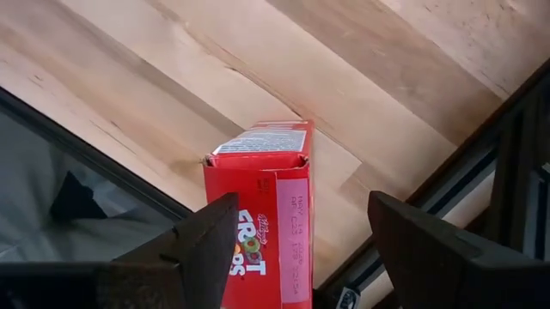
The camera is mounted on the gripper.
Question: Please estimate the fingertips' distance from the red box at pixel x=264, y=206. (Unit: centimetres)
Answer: 1.7

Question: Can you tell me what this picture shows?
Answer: A red Kellogg's Froot Loops box sits between the black fingers of a gripper, above a light wooden surface with dark bars crossing the view on either side.

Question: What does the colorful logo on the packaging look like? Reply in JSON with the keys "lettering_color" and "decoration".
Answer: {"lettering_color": "white", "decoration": "multicolored rings"}

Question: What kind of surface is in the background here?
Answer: It is a light wooden surface with visible grain, made of joined planks or strips.

